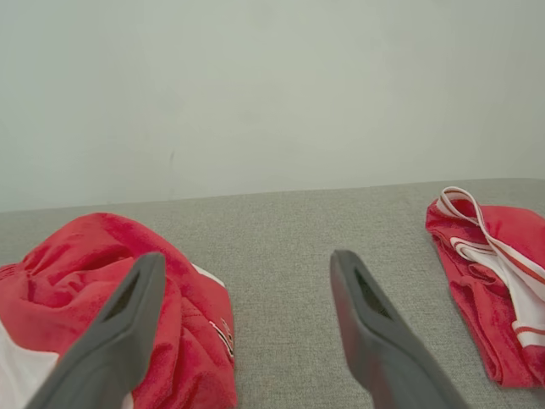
- more distant: the spot at pixel x=539, y=371 or the spot at pixel x=172, y=404: the spot at pixel x=539, y=371
- the spot at pixel x=493, y=326 z distance from camera: 0.23 m
- the spot at pixel x=129, y=26 camera depth: 0.58 m
- d(the spot at pixel x=539, y=371, the spot at pixel x=28, y=323): 0.24 m
- distance the spot at pixel x=172, y=404 to the spot at pixel x=156, y=401: 0.01 m
- depth reading for the spot at pixel x=28, y=323: 0.17 m
- nearer item, the spot at pixel x=362, y=407 vs the spot at pixel x=156, y=401: the spot at pixel x=156, y=401
- distance between the spot at pixel x=362, y=407 and the spot at pixel x=129, y=26: 0.56 m
